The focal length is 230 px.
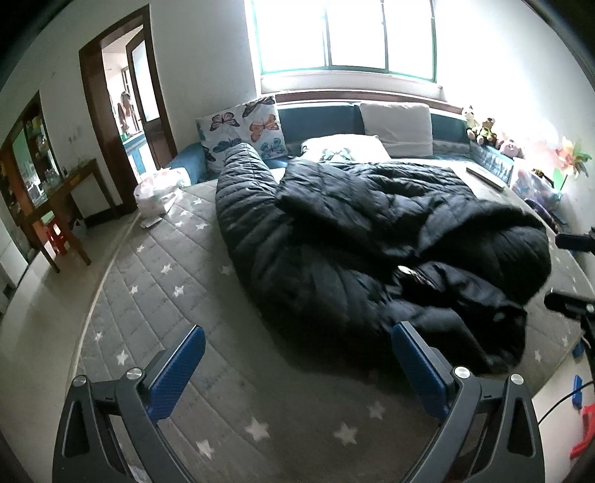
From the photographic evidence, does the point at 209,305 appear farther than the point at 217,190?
No

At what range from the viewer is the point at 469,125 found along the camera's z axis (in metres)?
1.564

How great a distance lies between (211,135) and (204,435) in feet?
6.121

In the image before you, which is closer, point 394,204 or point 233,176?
point 394,204

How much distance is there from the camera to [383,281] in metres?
0.276

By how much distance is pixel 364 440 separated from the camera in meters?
0.183

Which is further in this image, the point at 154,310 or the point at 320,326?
the point at 154,310

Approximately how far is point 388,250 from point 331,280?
11.9 centimetres

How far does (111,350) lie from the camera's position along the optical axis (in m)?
0.270

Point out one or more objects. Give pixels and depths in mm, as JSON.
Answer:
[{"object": "bed", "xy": [156, 297], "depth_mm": 350}, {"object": "mattress", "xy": [178, 297], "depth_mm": 348}, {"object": "black puffer coat", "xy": [372, 242], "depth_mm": 292}, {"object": "remote", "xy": [485, 176], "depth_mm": 540}]

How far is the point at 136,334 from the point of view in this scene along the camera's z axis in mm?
296

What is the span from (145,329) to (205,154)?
1.655 metres

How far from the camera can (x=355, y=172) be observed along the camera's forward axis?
499mm

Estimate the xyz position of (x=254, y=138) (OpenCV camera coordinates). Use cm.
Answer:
(-32.9, -92.6, 158.5)

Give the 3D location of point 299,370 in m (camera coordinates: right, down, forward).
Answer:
(0.003, 0.137, 0.255)

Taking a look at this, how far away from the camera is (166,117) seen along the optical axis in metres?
1.541

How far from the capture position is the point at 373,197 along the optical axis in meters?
0.335

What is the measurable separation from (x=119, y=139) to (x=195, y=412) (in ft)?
9.072
